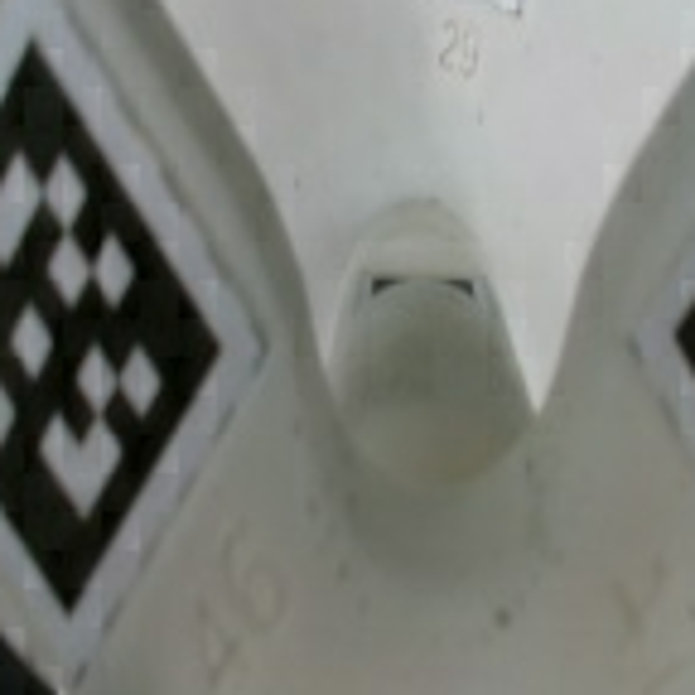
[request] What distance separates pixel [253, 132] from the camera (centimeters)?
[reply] roughly 18.1 cm
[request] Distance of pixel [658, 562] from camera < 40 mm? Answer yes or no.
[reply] no
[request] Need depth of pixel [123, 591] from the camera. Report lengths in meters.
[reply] roughly 0.067 m
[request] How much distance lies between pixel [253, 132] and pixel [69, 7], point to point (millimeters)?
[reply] roughly 126 mm
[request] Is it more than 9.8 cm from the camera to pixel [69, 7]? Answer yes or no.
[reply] no
